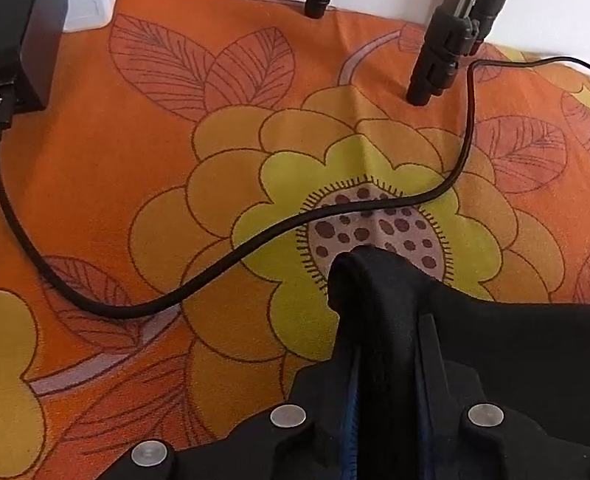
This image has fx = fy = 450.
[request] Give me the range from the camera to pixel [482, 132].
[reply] 217mm
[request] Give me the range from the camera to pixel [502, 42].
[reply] 284mm
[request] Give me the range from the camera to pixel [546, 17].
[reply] 263mm
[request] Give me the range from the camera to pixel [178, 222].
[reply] 155mm
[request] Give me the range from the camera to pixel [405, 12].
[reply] 269mm
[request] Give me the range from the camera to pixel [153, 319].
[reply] 134mm
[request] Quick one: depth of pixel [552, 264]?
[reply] 174mm
